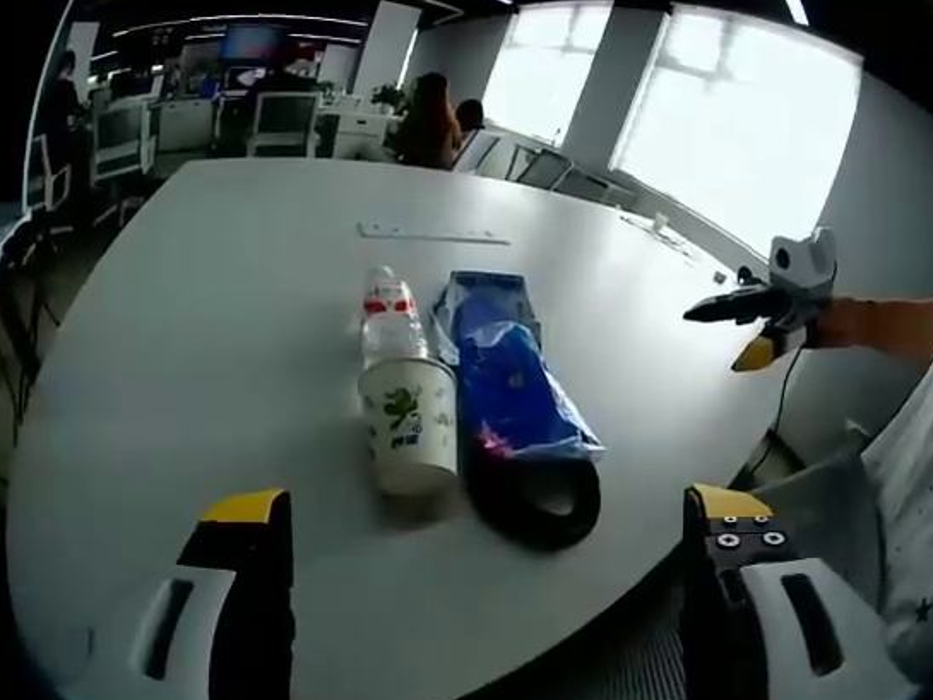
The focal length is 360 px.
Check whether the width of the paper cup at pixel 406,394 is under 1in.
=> no
